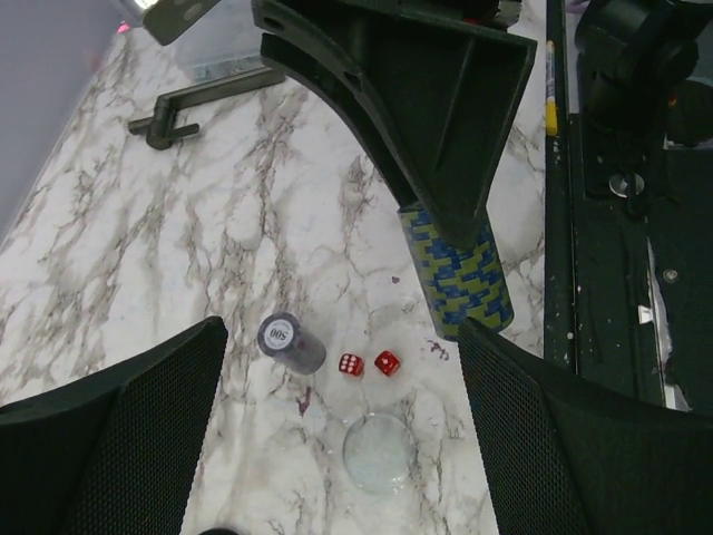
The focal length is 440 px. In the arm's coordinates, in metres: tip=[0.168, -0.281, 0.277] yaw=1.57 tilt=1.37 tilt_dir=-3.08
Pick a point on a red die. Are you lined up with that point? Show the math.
Red die: pixel (387, 362)
Going straight down, the gripper lands at: (431, 434)
Gap right in the picture ≈ -0.033 m
Gap up in the picture ≈ 0.060 m
Picture right, in the arm's axes = (cos(yaw), sin(yaw)) = (cos(1.57), sin(1.57)) = (0.001, 1.000)
Picture up, in the arm's axes = (-sin(yaw), cos(yaw)) = (-1.000, 0.001)
Move = gap right × picture right + gap up × picture up = -0.033 × (0.001, 1.000) + 0.060 × (-1.000, 0.001) = (-0.060, -0.033) m
Goal = tip + move = (0.168, -0.281) + (-0.060, -0.033) = (0.108, -0.314) m
Length of the move = √((-0.060)² + (-0.033)²) = 0.068 m
Lined up (within 0.02 m)? 0.068 ≥ 0.02, so no
